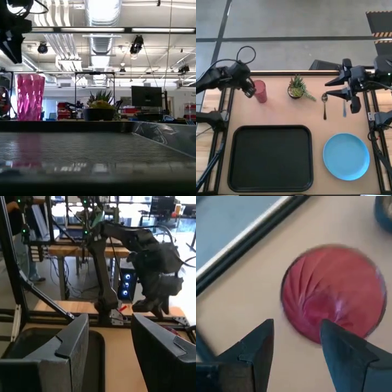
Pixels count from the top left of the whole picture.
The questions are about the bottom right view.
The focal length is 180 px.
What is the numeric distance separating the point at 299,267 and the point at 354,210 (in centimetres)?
26.0

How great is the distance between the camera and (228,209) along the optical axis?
1425 millimetres

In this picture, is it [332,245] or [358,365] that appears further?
[332,245]

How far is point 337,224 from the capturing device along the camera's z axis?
354 mm

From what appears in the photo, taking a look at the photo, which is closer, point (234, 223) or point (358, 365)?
point (358, 365)

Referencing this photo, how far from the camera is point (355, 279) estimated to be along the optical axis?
162mm

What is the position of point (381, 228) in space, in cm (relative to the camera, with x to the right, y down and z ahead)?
(16.5, -12.4, 34.5)

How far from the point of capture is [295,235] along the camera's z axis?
357 mm

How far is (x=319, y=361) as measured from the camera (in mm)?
311

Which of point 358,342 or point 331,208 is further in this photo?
point 331,208

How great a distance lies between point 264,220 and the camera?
35.2cm

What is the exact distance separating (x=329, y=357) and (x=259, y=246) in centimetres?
31.2

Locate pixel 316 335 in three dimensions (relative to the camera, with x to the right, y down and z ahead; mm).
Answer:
(19, 37, 157)

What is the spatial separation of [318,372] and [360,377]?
26.7cm

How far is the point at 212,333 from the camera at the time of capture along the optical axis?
0.334 meters

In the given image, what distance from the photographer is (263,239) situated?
361mm

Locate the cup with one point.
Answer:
(334, 299)
